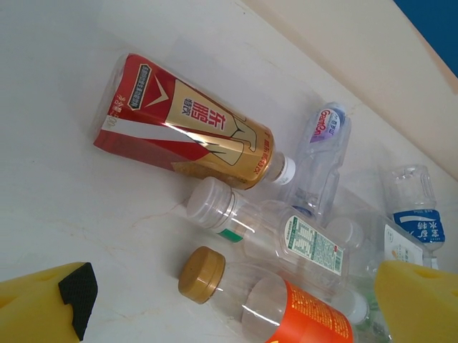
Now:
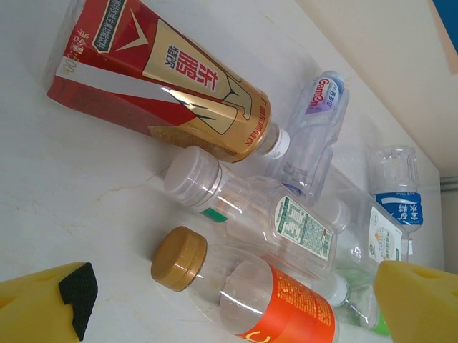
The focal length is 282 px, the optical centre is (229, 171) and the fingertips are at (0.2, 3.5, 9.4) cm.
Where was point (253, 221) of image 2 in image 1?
[266, 239]
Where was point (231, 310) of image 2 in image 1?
[250, 321]
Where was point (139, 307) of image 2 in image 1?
[169, 321]
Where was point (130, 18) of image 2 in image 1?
[154, 82]
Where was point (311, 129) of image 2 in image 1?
[317, 155]
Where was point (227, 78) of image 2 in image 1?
[234, 119]
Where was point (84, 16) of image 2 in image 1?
[121, 85]
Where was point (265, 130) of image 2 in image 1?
[270, 159]
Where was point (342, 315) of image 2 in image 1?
[369, 337]
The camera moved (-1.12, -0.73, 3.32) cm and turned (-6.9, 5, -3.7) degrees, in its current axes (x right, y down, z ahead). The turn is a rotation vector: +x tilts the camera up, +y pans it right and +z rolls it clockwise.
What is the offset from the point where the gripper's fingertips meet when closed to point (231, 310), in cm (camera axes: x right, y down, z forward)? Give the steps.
In image 1: (250, 321)
Lens distortion: small
With the camera's turn undone = (250, 321) rotated by (6.9, -5, 3.7) degrees = (217, 280)
Parallax in y = 280 − 310 = -30 px
Pixels from centre = 280 − 171 = 109 px
Depth = (focal length × move down − pixels from centre × move ahead) ÷ parallax = (282 × (-0.73) − 109 × 3.32) ÷ (-30) = (-205.86 − 361.88) ÷ (-30) = -567.74 ÷ (-30) = 18.9 cm
Right of the camera = (x − centre x) × depth ÷ focal length = (231 − 229) × 18.9 ÷ 282 = 0.1 cm
Down from the camera = (y − centre y) × depth ÷ focal length = (310 − 171) × 18.9 ÷ 282 = 9.3 cm
From the fingertips = (right, down, depth) − fingertips = (0.1, 9.3, 18.9) − (0.2, 3.5, 9.4) = (-0.1, 5.8, 9.5) cm
Would the fingertips close on that exact spot? no
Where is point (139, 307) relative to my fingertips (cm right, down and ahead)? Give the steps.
In image 1: (169, 321)
Lens distortion: small
With the camera's turn undone = (169, 321) rotated by (6.9, -5, 3.7) degrees = (138, 278)
Parallax in y = 278 − 307 = -29 px
Pixels from centre = 278 − 171 = 107 px
Depth = (focal length × move down − pixels from centre × move ahead) ÷ parallax = (282 × (-0.73) − 107 × 3.32) ÷ (-29) = (-205.86 − 355.24) ÷ (-29) = -561.1 ÷ (-29) = 19.3 cm
Right of the camera ≈ -6.2 cm
Down from the camera ≈ 9.5 cm
From the fingertips = (right, down, depth) − fingertips = (-6.2, 9.5, 19.3) − (0.2, 3.5, 9.4) = (-6.4, 6.0, 9.9) cm
Would the fingertips close on that exact spot? no
